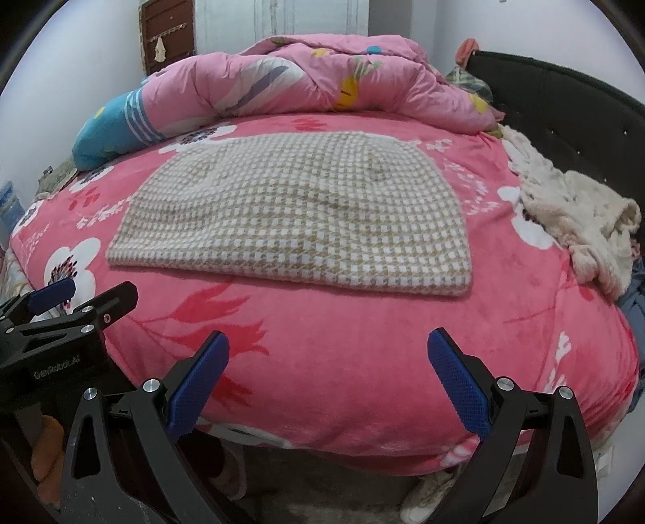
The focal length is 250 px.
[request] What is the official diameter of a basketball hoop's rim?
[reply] 18 inches (about 46 cm)
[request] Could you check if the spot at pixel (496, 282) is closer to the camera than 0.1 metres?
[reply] No.
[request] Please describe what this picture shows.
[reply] Black gripper jaws with blue pads are positioned in front of a bed with a pink floral cover, on which a folded checked textile and a bundled quilt are lying.
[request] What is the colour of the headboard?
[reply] Black
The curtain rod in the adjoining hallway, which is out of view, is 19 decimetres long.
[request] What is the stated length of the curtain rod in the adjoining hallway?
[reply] The curtain rod is stated to be 19 decimetres long.
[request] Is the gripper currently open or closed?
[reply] The gripper is open.
